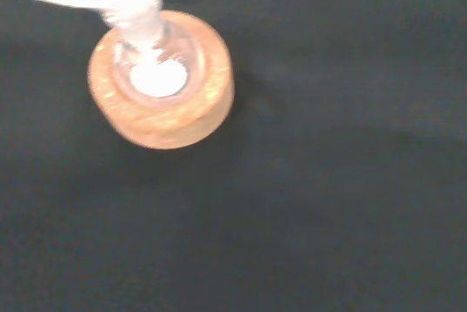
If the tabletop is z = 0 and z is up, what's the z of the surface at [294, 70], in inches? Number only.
0.0
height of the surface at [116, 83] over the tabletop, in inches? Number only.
1.2
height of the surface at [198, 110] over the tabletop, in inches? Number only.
1.1
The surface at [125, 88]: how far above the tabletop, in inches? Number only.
1.2
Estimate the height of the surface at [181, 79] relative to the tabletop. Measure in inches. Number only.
1.1
